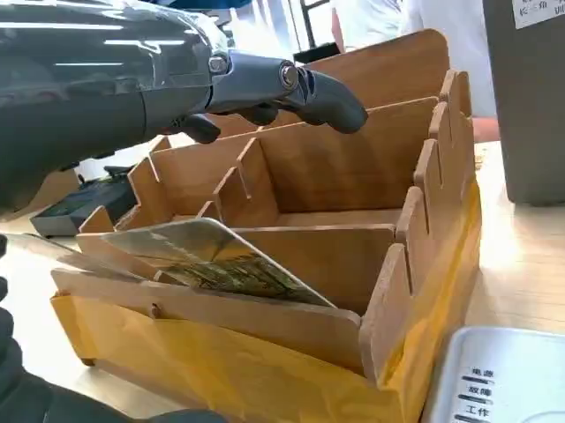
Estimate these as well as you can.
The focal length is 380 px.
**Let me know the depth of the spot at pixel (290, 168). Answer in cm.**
approx. 20.9 centimeters

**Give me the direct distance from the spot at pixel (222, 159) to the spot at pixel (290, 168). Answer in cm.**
approx. 4.8 centimeters

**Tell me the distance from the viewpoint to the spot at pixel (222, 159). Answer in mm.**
approx. 231 millimeters

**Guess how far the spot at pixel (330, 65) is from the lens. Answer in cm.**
approx. 21.9 centimeters

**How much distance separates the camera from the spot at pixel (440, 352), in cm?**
approx. 13.3 centimeters

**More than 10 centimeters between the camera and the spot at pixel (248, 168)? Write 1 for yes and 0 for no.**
1

